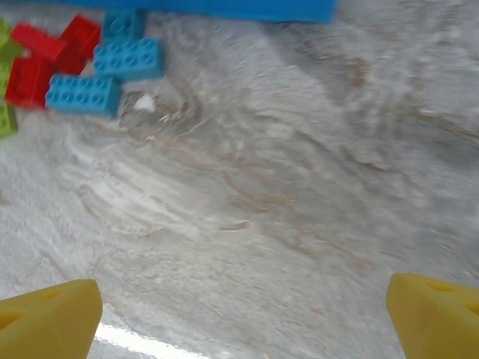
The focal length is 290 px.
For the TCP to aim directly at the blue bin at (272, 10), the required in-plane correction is 3 centimeters to the right and 10 centimeters up.
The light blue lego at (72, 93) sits 27 centimeters from the gripper's fingertips.
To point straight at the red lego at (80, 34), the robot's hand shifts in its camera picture up.
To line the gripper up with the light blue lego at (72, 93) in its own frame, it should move 16 centimeters to the left and 3 centimeters up.
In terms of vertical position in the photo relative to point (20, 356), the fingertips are further up.
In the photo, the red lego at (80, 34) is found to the left of the gripper.
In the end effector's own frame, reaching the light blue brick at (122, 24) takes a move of 12 centimeters to the left, 9 centimeters up and 25 centimeters forward.
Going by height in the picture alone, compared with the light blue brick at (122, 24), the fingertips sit lower.
